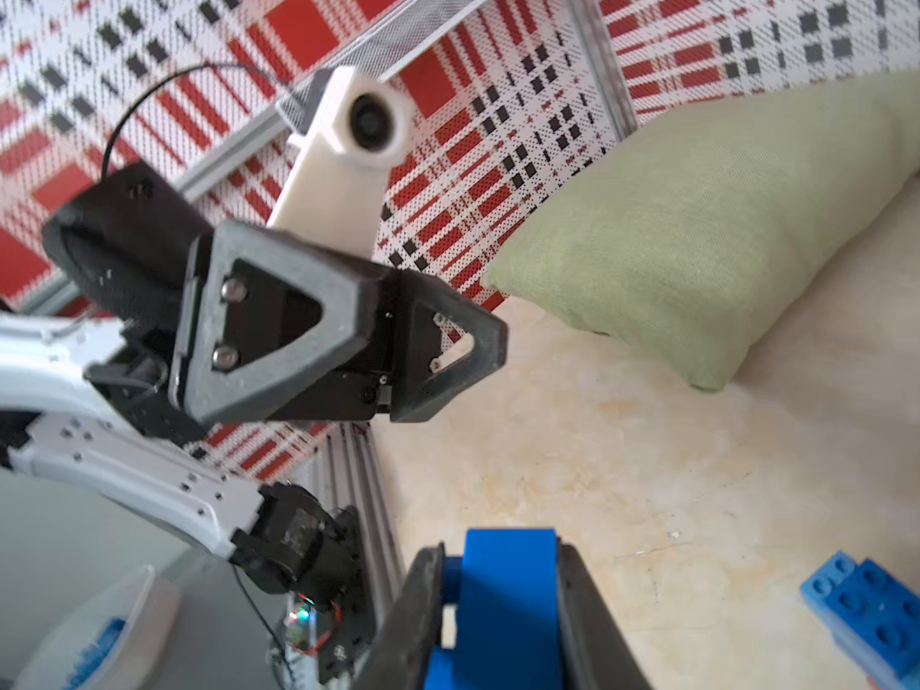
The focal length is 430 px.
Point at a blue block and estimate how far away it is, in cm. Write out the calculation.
Position in the image: (878, 613)
Opposite edges: (858, 643), (910, 591)
Size in the image = √((910 − 858)² + (643 − 591)²) = 74 px
Actual size ≈ 3.2 cm
Distance from the camera = focal length × actual size / size in the image = 430 × 3.2 / 74 = 18.6 cm
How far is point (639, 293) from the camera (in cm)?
40.3
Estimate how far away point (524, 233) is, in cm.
61.2
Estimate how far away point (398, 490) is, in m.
0.587
